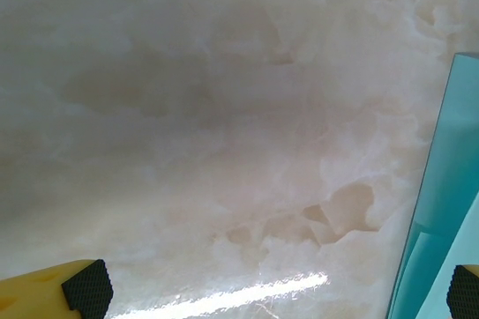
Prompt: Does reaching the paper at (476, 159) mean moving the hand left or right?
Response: right

